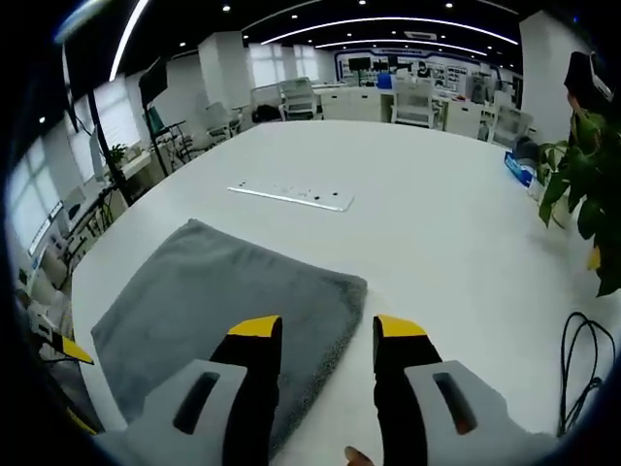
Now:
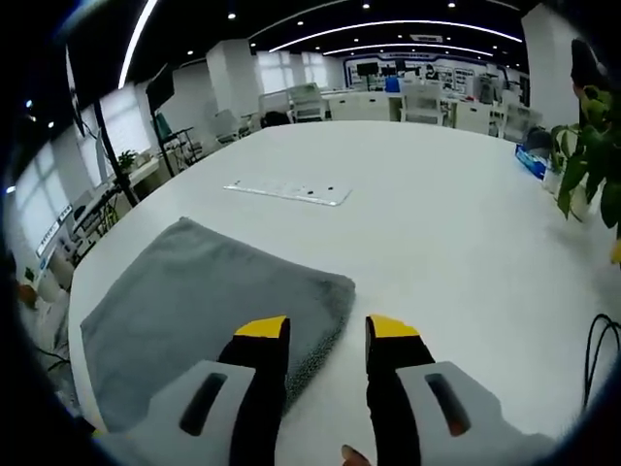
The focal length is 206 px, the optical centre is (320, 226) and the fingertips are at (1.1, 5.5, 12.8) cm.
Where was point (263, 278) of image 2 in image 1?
[286, 281]
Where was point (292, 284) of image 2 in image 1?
[311, 286]
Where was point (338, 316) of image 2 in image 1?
[354, 314]
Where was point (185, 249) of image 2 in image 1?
[199, 252]
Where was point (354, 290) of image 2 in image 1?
[366, 289]
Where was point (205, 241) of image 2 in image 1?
[220, 244]
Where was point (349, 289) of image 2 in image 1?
[362, 287]
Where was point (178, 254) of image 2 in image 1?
[191, 258]
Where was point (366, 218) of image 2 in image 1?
[369, 224]
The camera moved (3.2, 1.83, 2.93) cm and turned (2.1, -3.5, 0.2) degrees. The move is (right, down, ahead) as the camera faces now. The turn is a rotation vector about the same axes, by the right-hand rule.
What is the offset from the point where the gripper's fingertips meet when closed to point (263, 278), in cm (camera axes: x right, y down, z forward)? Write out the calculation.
In image 1: (286, 281)
Lens distortion: small
Without the rotation = (286, 281) rotated by (-2.1, 3.5, -0.2) degrees = (299, 289)
Disparity in x = 299 - 263 = 36 px
Pixels from centre = 299 - 320 = -21 px
Depth = (focal length · move right - pixels from centre · move ahead) / disparity = (206 · 3.2 - (-21) · 2.93) / 36 = (659.2 - (-61.53)) / 36 = 720.73 / 36 = 20.0 cm
Right of the camera ≈ -5.8 cm
Down from the camera ≈ 5.2 cm
Offset = (right, down, depth) - fingertips = (-5.8, 5.2, 20.0) - (1.1, 5.5, 12.8) = (-6.9, -0.3, 7.2) cm
If I closed now, would that point be between the fingertips? no
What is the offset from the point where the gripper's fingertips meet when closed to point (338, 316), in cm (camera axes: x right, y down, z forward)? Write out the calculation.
In image 1: (354, 314)
Lens distortion: too large to triangulate
Estimated depth ≈ 16.0 cm
Right of the camera ≈ 1.5 cm
Down from the camera ≈ 7.5 cm
Offset = (right, down, depth) - fingertips = (1.5, 7.5, 16.0) - (1.1, 5.5, 12.8) = (0.4, 2.0, 3.2) cm
If I closed now, would that point be between the fingertips? no
